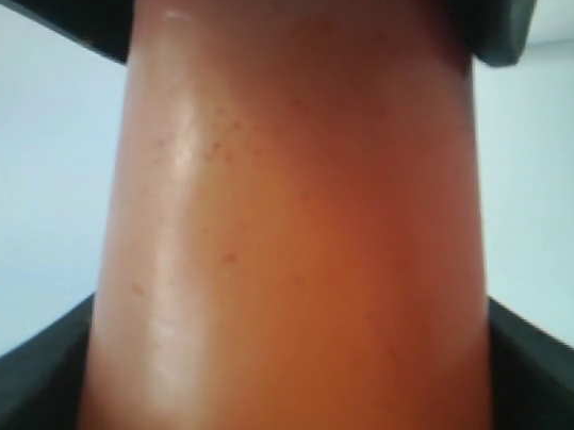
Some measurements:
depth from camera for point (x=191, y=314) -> 7.1 cm
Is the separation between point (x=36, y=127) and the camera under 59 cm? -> yes
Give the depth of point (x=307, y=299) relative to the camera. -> 7.0 cm
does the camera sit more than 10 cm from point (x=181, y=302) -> no
